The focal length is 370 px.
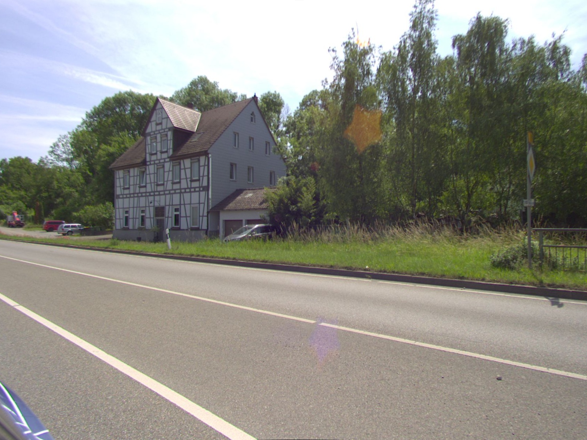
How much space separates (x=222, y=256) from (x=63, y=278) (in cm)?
490

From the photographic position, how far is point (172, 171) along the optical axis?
3628cm

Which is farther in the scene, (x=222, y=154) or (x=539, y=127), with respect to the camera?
(x=222, y=154)

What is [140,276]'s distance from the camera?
403 inches

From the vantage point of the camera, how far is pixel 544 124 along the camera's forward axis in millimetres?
16603

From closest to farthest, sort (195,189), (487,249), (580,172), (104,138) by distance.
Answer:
(487,249) → (580,172) → (195,189) → (104,138)

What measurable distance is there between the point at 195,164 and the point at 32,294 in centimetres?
2840

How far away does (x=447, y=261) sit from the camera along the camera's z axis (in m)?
9.16

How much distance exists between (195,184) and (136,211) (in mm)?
9958

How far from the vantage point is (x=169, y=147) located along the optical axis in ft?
120

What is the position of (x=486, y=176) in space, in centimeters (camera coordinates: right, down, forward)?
(923, -202, 1727)

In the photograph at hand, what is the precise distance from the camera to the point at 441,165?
17.6 meters

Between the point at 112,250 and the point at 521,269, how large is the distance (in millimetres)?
17717

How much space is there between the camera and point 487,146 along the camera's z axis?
1669cm

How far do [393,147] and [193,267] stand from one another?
42.1ft

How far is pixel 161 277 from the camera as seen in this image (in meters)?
9.99

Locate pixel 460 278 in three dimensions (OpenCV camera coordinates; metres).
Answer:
(3.58, 1.22, 7.77)

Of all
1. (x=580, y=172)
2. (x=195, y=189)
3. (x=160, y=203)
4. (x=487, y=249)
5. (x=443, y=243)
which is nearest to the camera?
(x=487, y=249)

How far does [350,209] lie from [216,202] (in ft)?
53.8

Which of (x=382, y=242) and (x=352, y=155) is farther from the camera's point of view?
(x=352, y=155)

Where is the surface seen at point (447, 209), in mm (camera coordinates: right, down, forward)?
(8757, -574, 20625)

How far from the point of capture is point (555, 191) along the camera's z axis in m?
18.1

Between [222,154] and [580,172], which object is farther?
[222,154]
